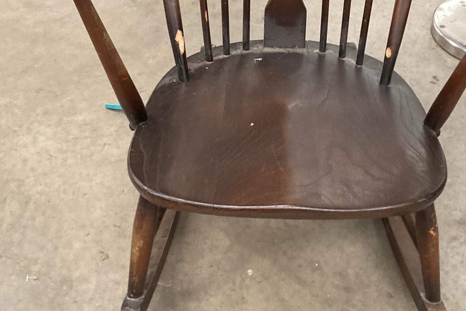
Where along the depth axis is point (375, 200), counting from the camera in m? Round it. Just the number.
1.4
Where along the depth axis is point (190, 103), counting from the camera in m? Round it. Just the number.
1.5
Where along the depth axis is the solid wooden seat at (286, 138), counting from the camera in m? Round it. Just the number.
1.5
